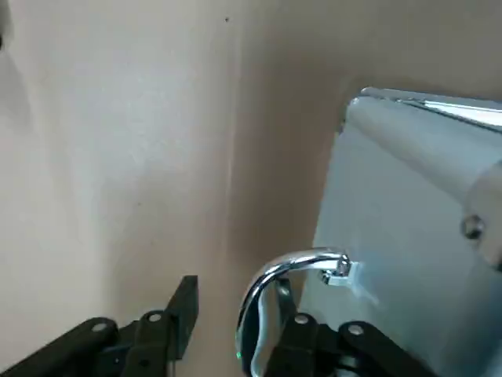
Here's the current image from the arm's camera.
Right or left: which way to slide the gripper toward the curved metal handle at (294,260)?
right
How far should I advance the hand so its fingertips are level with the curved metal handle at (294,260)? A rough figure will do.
1 centimetre
